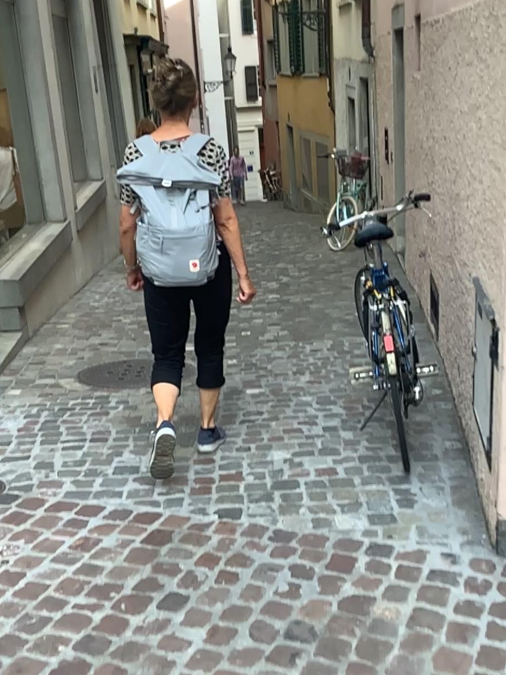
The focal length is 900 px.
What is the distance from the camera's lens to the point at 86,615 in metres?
2.57

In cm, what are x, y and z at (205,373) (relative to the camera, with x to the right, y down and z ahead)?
(-20, 15, 377)

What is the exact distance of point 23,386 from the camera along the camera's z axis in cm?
459

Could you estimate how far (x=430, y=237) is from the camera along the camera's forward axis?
172 inches

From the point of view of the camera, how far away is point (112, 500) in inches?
128

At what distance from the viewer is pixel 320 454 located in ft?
11.8

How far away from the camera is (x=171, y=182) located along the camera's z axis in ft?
10.7

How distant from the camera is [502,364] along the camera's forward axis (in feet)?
8.66

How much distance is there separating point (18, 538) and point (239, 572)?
0.77 m

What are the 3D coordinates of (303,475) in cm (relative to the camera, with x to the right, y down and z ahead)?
(19, 52, 340)

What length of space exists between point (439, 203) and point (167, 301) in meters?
1.42

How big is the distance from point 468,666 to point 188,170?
6.32ft

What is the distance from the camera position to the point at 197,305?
3.61 metres

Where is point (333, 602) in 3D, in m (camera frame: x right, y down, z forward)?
(0.23, 0.77, 2.58)

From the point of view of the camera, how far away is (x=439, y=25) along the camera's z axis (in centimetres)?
376
